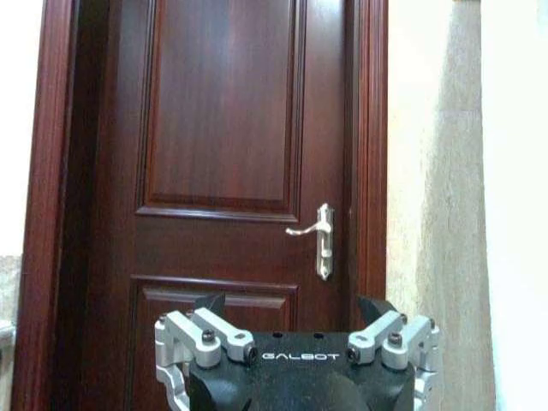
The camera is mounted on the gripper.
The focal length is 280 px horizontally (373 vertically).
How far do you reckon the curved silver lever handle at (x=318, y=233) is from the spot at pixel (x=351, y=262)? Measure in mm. 109 mm
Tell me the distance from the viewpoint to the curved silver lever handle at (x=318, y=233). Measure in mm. 729 mm
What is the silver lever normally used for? Opening the door.
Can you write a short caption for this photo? A robot gripper faces a closed, dark reddish-brown paneled door.
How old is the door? The photo can't show that.
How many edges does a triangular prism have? Nine edges.
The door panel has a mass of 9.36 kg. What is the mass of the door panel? The door panel has a mass of 9.36 kg.
